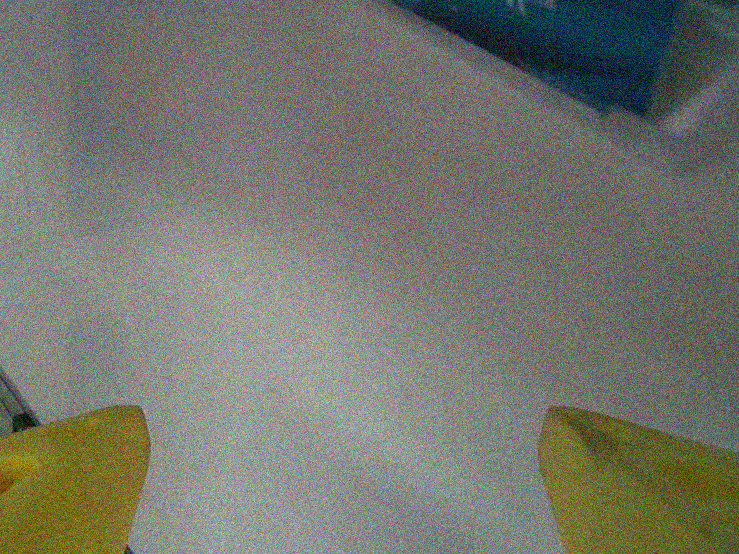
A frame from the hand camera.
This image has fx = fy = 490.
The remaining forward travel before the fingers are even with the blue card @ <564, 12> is 4.2 centimetres.
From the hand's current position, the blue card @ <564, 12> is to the right.
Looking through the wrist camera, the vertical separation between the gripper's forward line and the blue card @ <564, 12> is 7.2 centimetres up.
